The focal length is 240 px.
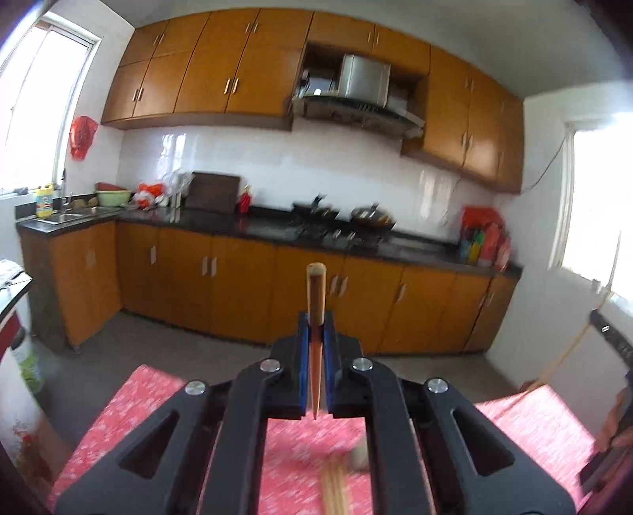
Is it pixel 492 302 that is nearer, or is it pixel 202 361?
pixel 202 361

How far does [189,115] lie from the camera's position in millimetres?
1347

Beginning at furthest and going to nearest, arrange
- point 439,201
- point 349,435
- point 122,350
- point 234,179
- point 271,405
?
1. point 439,201
2. point 234,179
3. point 122,350
4. point 349,435
5. point 271,405

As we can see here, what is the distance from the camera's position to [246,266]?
4.509ft

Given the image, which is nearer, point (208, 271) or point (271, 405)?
point (271, 405)

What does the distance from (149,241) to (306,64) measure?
68.08 inches

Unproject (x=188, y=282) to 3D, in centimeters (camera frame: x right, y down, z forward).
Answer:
(-79.9, 14.7, 138.2)

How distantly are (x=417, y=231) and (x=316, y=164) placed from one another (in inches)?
40.58

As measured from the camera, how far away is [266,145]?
1.73 metres

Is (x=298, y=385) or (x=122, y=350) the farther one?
(x=122, y=350)

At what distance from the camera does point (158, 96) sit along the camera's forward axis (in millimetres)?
1204

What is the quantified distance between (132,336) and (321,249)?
1.41 meters

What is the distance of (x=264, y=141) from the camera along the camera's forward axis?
5.654 ft

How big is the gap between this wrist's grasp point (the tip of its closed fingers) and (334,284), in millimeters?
1318

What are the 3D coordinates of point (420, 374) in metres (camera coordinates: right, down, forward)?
(0.753, 0.831, 1.486)

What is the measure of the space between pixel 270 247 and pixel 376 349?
39.87 inches

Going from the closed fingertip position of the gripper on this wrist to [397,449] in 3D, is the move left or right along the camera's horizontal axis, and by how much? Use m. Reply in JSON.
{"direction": "right", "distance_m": 0.020}

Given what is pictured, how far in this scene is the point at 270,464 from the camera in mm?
294

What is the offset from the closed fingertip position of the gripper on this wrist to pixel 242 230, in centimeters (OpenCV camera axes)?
(-42.8, -19.9, 124.7)

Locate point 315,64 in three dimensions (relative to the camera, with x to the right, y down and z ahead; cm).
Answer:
(-0.2, -157.2, 151.3)

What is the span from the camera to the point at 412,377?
145.5cm

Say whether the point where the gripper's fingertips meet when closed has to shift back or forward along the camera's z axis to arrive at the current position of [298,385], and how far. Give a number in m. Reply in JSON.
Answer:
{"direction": "back", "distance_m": 0.059}

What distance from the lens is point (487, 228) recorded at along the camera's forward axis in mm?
1696

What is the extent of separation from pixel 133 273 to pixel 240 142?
128.2cm

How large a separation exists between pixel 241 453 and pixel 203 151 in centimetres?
210.7

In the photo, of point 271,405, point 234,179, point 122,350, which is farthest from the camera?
point 234,179

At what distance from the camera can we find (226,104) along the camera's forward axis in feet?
4.23
